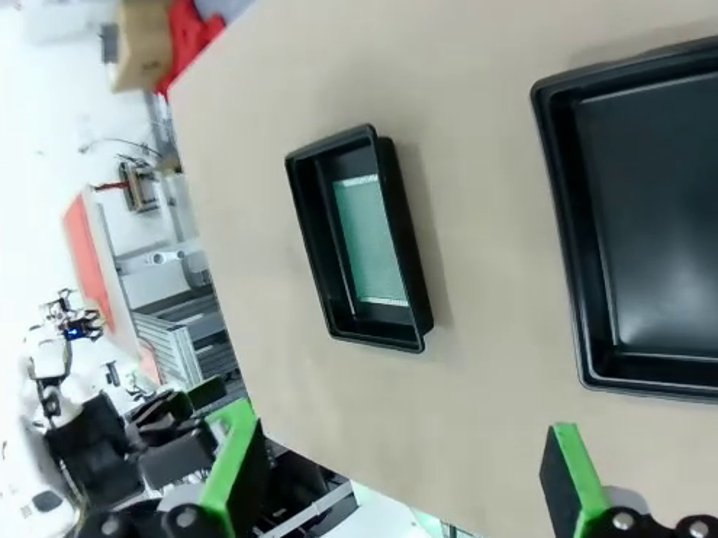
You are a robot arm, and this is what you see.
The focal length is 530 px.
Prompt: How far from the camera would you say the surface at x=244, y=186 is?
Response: 63.9 centimetres.

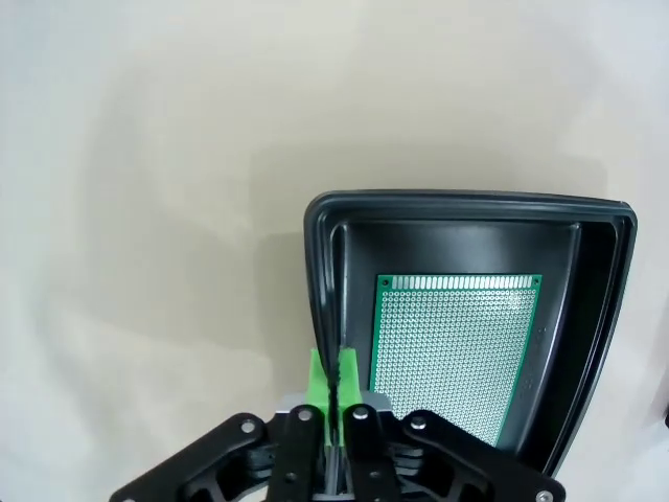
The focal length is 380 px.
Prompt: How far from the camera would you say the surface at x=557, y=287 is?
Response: 16.2 centimetres.

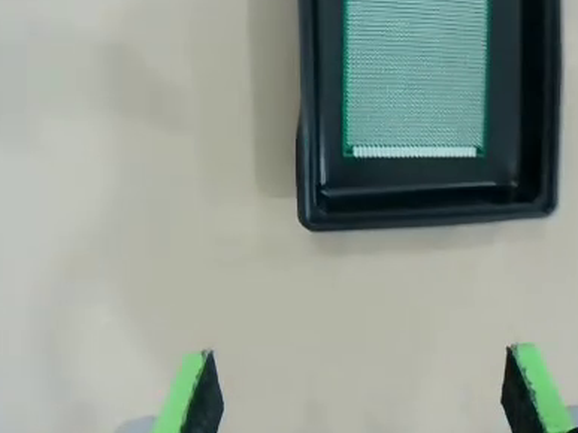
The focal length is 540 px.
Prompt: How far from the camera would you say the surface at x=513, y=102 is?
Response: 27.6 centimetres.

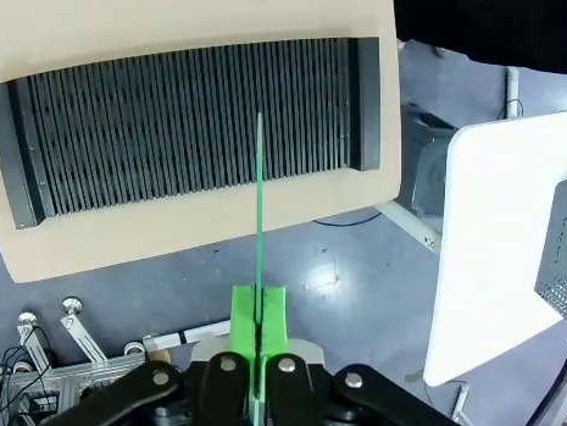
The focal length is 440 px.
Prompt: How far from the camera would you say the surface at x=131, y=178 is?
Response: 51.2 centimetres.

